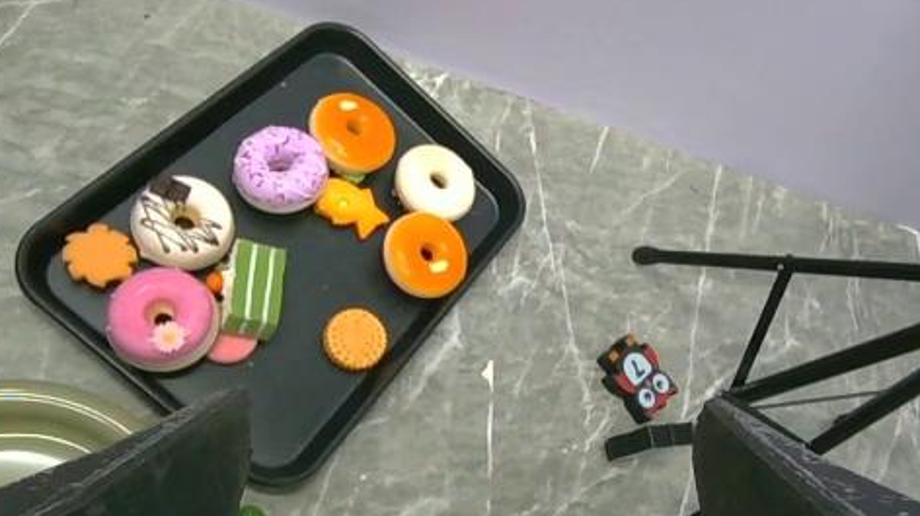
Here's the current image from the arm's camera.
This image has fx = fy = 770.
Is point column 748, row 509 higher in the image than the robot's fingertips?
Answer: no
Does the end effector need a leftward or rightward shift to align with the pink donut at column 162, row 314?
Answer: left
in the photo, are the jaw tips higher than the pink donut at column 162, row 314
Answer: no
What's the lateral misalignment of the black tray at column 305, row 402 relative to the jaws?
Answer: left by 13.8 cm
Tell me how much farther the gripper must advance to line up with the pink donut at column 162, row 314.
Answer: 23.9 cm
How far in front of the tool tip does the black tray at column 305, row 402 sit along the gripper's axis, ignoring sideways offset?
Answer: 22.0 cm
